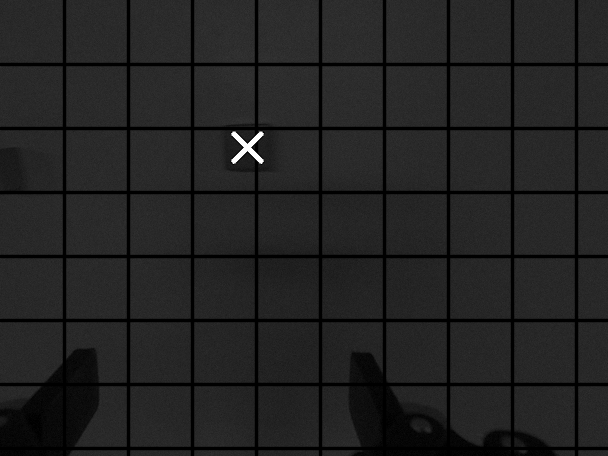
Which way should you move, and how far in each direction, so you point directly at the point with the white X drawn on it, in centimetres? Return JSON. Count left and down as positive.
{"left_cm": -0.5, "down_cm": -8.7}

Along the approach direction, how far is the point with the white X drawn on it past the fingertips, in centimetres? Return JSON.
{"result_cm": 32.0}

